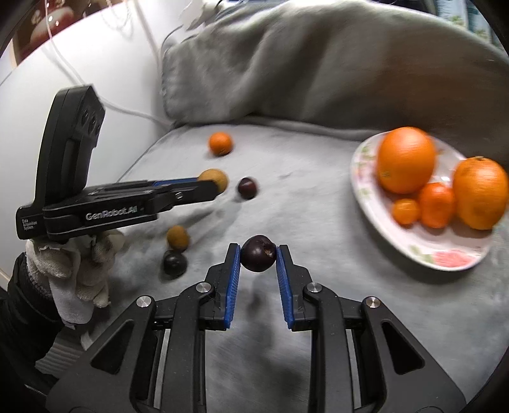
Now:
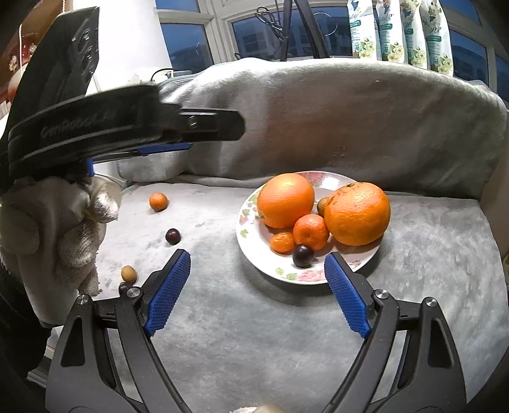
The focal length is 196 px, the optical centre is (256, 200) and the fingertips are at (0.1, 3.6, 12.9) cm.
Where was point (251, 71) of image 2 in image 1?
[365, 4]
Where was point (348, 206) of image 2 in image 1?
[488, 182]
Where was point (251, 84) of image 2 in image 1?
[366, 18]
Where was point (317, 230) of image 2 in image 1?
[448, 204]
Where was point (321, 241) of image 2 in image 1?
[447, 217]
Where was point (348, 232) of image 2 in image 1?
[483, 212]
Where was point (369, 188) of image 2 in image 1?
[498, 167]
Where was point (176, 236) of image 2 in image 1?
[252, 189]
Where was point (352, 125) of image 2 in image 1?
[466, 95]
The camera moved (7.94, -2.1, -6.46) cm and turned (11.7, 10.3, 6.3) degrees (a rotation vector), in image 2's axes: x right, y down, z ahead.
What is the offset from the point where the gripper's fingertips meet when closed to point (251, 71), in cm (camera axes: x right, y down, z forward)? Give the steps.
Same point in image 1: (365, 4)
Lens distortion: too large to triangulate
Estimated depth ≈ 22.8 cm
Right of the camera ≈ -0.6 cm
Down from the camera ≈ -17.9 cm
From the fingertips = (right, down, depth) - fingertips = (-0.6, -17.9, 22.8) - (0.1, 3.6, 12.9) = (-0.7, -21.5, 9.9) cm
If I closed now, would that point be between the fingertips? no
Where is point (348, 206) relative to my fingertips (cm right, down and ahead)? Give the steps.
Same point in image 1: (488, 182)
Lens distortion: too large to triangulate
Estimated depth ≈ 16.5 cm
Right of the camera ≈ 8.4 cm
Down from the camera ≈ 0.5 cm
From the fingertips = (right, down, depth) - fingertips = (8.4, 0.5, 16.5) - (0.1, 3.6, 12.9) = (8.3, -3.1, 3.6) cm
If I closed now, would that point be between the fingertips? no
